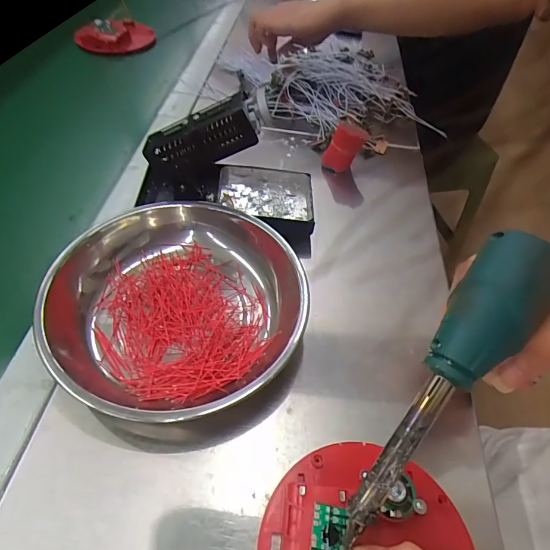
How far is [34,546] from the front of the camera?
22.1 centimetres

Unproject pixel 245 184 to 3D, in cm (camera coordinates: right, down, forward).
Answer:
(-3.1, -9.4, 41.1)

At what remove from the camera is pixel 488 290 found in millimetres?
208

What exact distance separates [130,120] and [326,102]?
46.5cm

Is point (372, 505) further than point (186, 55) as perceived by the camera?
No

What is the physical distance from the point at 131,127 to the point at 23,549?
0.77m

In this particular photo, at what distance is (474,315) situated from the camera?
0.21 metres

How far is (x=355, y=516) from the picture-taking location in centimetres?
19.9

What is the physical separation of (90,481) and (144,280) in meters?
0.15

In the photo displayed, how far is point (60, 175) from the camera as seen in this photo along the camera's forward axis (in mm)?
920

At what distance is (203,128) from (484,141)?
2.812 feet

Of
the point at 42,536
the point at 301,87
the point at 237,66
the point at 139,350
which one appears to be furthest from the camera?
the point at 237,66

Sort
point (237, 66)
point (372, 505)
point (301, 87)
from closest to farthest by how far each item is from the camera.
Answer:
1. point (372, 505)
2. point (301, 87)
3. point (237, 66)

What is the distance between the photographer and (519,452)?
368 mm

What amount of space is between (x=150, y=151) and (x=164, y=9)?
0.77 metres

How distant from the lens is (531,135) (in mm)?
987

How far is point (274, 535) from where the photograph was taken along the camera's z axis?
235 millimetres

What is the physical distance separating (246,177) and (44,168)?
0.69m

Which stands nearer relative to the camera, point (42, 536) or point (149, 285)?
point (42, 536)

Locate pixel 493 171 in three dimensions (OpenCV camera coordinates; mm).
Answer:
(565, -267, 1026)

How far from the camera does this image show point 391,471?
0.20m

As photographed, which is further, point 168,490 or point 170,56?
point 170,56

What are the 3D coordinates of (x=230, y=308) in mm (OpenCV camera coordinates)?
(-37, 28, 328)
